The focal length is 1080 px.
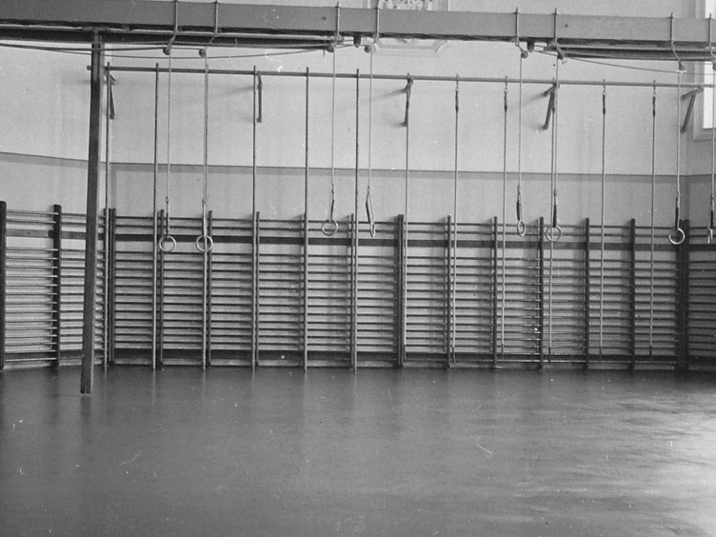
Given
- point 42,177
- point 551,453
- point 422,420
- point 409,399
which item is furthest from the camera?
point 42,177

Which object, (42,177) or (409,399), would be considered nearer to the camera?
(409,399)

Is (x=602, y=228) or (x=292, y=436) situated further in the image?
(x=602, y=228)

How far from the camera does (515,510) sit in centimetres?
472

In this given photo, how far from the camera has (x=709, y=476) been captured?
5.70 m

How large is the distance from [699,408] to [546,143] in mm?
4960

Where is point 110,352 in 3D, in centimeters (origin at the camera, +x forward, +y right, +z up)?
(1260, -291, -99)

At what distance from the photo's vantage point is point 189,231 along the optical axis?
12.8 metres

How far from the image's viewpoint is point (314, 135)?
12.9m

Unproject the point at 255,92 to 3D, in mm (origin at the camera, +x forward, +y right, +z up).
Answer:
(12732, -1217, 2084)

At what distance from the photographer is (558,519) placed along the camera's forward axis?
4.58 metres

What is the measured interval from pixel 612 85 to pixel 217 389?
19.8 ft

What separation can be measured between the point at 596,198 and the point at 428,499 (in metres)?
8.99

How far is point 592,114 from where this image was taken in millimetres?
13200

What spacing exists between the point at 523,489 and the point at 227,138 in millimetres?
8412

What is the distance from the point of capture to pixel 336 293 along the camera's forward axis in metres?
13.0

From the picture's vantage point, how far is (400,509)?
469 centimetres

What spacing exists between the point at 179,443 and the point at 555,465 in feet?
7.43

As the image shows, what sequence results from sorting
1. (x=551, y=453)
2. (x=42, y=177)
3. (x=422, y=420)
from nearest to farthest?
(x=551, y=453) < (x=422, y=420) < (x=42, y=177)

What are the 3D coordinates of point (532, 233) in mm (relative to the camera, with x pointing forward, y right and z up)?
(13193, 2132, 425)

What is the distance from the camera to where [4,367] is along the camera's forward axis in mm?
11663

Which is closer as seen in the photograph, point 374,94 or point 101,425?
point 101,425

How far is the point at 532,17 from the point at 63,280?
20.8 ft
